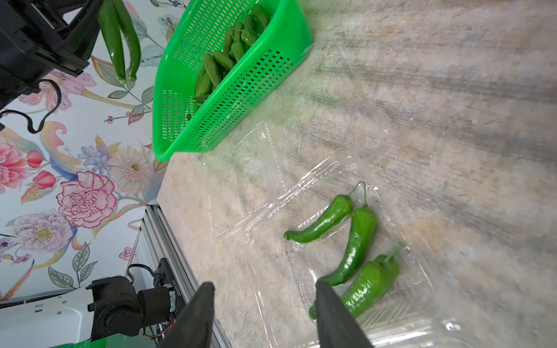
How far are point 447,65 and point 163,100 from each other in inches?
19.65

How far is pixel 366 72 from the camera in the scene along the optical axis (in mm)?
268

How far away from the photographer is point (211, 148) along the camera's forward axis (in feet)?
1.500

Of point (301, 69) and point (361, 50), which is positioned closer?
point (361, 50)

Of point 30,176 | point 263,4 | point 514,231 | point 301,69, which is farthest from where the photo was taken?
point 30,176

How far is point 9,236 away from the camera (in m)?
0.504

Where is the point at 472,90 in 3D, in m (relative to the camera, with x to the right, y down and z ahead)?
(0.162, -0.065, 0.202)

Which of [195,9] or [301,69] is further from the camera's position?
[195,9]

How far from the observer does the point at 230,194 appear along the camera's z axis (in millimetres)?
405

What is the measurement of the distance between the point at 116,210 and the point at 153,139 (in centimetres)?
34.2

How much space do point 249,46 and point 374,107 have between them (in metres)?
0.228

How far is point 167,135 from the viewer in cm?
45.8

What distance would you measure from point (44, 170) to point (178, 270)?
392 millimetres

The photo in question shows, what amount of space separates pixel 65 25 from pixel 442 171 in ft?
1.294

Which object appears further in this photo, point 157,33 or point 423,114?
point 157,33

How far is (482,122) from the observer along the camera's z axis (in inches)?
7.67

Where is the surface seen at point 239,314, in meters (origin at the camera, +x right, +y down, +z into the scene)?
(-0.059, 0.196, 0.342)

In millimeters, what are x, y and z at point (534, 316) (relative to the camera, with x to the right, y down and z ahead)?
(166, 87, 163)

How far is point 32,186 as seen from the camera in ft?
1.638

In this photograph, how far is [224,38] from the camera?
439 millimetres

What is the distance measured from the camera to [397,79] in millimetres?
244

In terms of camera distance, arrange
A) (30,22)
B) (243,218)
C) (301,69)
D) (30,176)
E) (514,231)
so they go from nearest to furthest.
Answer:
(514,231) < (30,22) < (301,69) < (243,218) < (30,176)

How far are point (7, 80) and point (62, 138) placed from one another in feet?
1.179
